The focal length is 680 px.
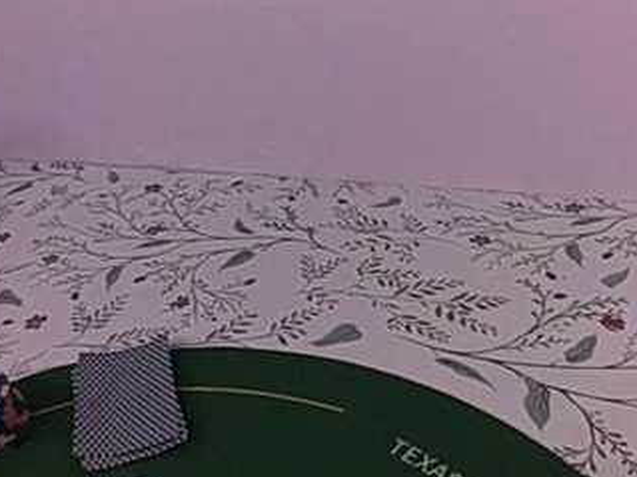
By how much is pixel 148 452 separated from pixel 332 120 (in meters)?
0.324

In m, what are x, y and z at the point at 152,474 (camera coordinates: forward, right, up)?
(0.333, -0.088, -0.121)

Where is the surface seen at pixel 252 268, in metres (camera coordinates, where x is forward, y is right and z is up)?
(0.491, -0.048, -0.022)

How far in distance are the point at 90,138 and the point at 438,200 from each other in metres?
0.351

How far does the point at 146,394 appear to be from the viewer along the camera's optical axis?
37.6 centimetres

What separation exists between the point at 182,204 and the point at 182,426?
264 millimetres

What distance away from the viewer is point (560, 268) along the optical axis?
454mm

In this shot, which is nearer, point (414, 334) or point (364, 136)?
point (414, 334)

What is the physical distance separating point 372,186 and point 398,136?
0.050 meters

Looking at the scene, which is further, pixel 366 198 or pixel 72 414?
pixel 366 198

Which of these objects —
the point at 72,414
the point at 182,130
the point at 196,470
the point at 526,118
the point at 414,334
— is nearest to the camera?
the point at 196,470

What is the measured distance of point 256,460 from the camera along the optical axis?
33.8 cm

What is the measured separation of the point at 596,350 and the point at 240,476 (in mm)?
217

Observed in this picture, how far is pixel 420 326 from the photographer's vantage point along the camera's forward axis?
1.374ft

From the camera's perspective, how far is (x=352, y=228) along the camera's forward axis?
1.719 ft

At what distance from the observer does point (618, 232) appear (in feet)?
1.594

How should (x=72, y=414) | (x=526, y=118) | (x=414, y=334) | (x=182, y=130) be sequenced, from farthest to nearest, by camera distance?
(x=182, y=130) → (x=526, y=118) → (x=414, y=334) → (x=72, y=414)

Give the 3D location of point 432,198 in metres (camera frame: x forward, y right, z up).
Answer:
(0.555, 0.094, 0.033)

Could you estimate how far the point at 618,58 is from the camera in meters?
0.467

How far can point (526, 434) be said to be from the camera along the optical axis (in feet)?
1.086

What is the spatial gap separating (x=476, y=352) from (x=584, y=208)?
0.195 meters

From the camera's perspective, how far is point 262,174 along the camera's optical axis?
61.7 centimetres

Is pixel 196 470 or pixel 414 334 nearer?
pixel 196 470
